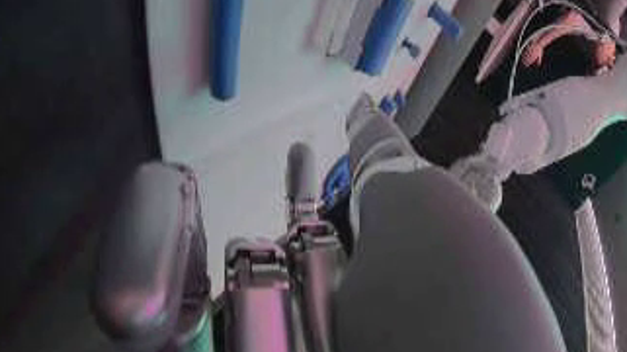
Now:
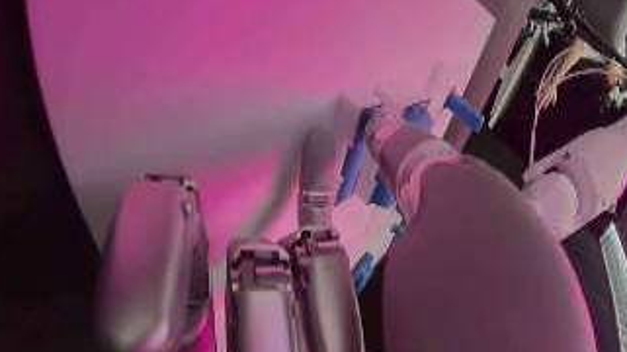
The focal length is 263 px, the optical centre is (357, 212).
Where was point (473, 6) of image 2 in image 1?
out of view
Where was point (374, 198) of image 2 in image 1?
[360, 64]
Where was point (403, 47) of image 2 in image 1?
out of view
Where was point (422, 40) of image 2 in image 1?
out of view
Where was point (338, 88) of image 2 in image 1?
out of view
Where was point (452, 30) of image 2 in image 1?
out of view
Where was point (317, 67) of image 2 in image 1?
out of view
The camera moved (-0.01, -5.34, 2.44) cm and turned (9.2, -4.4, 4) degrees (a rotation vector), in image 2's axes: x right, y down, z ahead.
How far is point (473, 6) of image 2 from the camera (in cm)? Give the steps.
Match in image 1: out of view, so can't triangulate
Depth ~ 19.3 cm
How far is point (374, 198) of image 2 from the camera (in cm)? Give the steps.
Match in image 1: (360, 64)
Lens distortion: too large to triangulate
Depth ~ 18.4 cm
